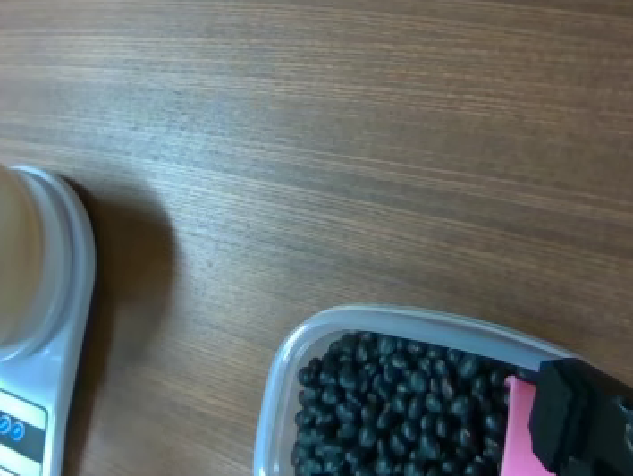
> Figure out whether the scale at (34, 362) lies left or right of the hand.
Left, as far as I can tell.
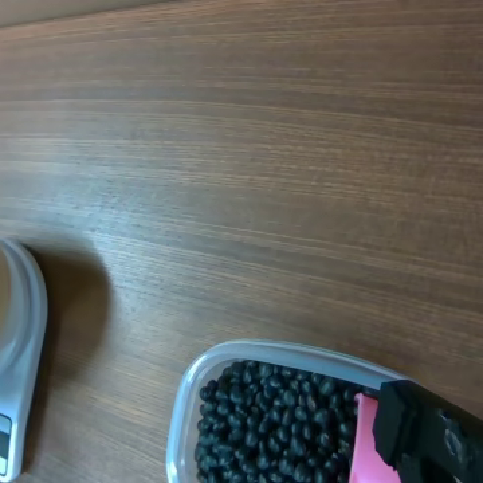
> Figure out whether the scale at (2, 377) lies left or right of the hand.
Left, as far as I can tell.
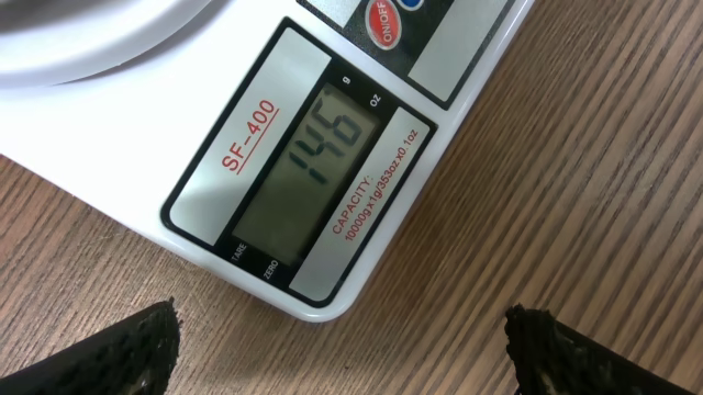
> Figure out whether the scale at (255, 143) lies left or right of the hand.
Left, as far as I can tell.
